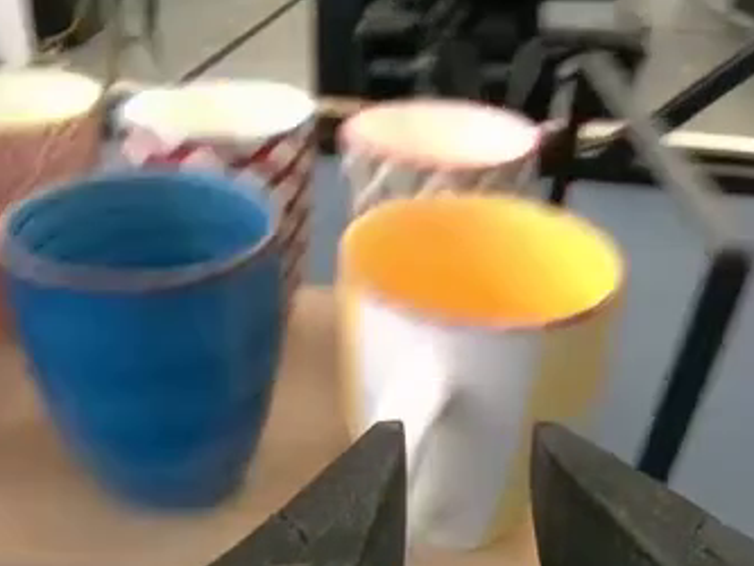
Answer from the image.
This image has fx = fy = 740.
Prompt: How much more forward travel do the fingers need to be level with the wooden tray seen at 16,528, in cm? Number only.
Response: 11.7

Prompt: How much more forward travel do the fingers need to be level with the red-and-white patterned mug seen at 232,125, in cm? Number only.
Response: 20.8

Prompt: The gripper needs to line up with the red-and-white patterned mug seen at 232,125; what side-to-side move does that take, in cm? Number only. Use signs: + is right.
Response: -8.0

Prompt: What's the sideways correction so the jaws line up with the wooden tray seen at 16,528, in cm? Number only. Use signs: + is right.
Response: -14.5

